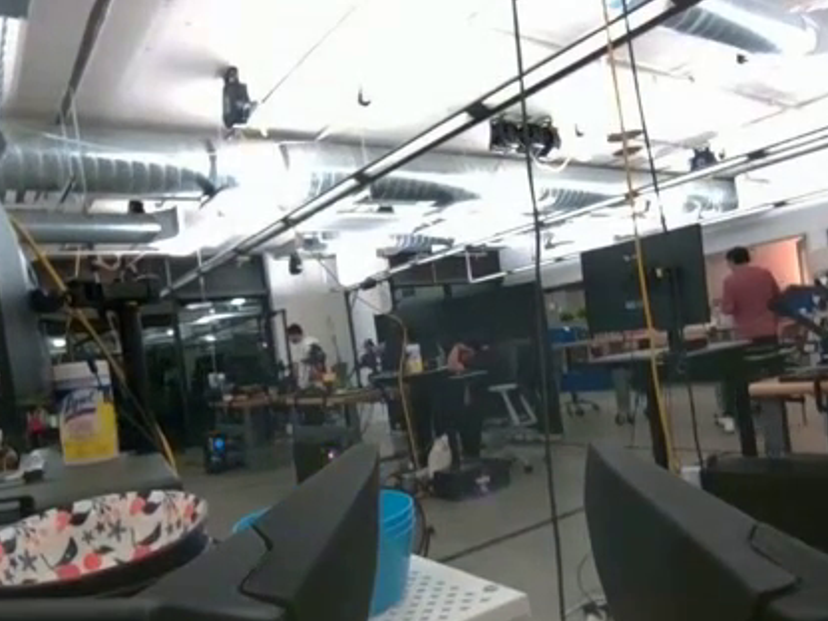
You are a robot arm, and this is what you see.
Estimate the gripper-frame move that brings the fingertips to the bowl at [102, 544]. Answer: 8.2 inches left, 7.4 inches down, 9.1 inches forward
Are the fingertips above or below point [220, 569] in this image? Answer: above
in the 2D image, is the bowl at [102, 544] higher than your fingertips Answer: no
